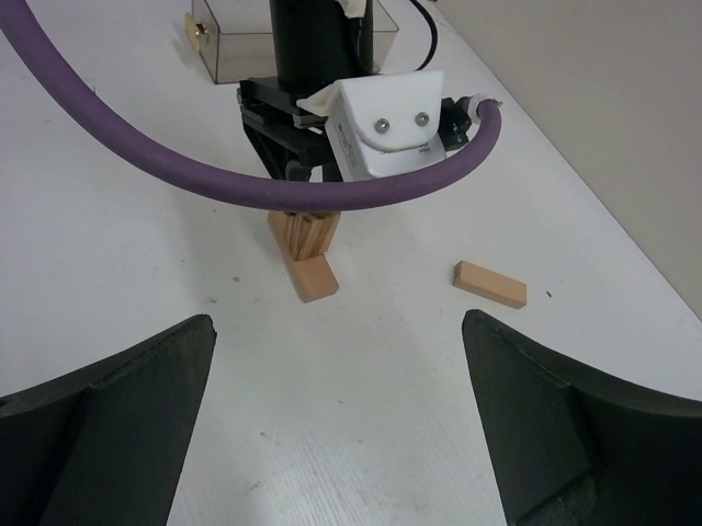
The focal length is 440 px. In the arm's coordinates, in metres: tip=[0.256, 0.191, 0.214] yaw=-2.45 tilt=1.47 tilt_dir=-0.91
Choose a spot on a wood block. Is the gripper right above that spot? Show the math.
Wood block: pixel (478, 279)
Going straight down, the gripper lands at: (255, 440)
Offset right in the picture ≈ 0.193 m
Offset up in the picture ≈ 0.156 m
Picture right, in the arm's axes = (cos(yaw), sin(yaw)) = (cos(-2.45), sin(-2.45)) = (-0.770, -0.638)
Picture up, in the arm's axes = (-sin(yaw), cos(yaw)) = (0.638, -0.770)
Move = offset right * picture right + offset up * picture up = 0.193 * (-0.770, -0.638) + 0.156 * (0.638, -0.770) = (-0.049, -0.243) m
Target = tip + move = (0.256, 0.191) + (-0.049, -0.243) = (0.207, -0.052) m
Distance to move = sqrt((-0.049)^2 + (-0.243)^2) = 0.248 m
Lined up (within 0.02 m)? 0.248 >= 0.02, so no
